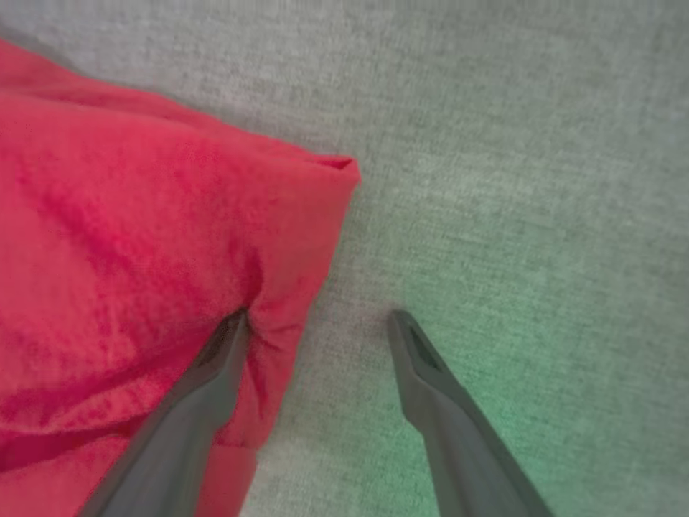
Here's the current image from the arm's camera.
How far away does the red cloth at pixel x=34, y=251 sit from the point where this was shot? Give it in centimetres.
8.7

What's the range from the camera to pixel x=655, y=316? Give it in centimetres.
9.4

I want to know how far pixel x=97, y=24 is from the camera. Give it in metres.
0.094

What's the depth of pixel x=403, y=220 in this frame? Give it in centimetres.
9.5

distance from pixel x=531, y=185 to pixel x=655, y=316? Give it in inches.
1.8

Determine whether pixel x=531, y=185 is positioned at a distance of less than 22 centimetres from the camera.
Yes.

